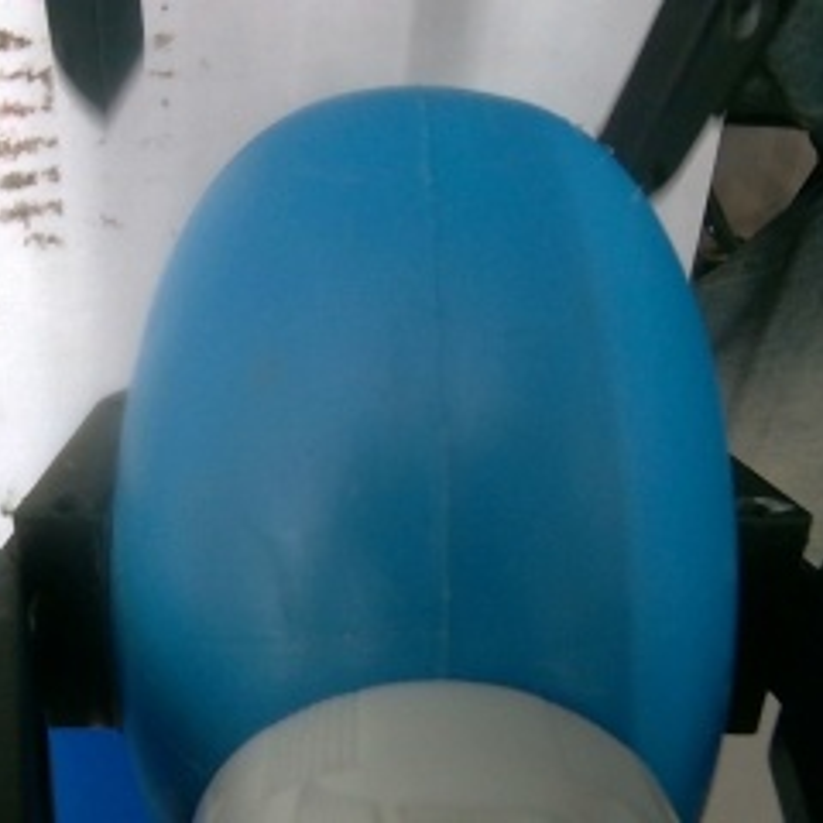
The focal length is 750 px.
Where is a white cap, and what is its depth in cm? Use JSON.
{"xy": [440, 749], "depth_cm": 5.1}
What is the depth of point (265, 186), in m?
0.075
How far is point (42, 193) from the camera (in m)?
0.266
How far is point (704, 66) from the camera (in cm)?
11.5
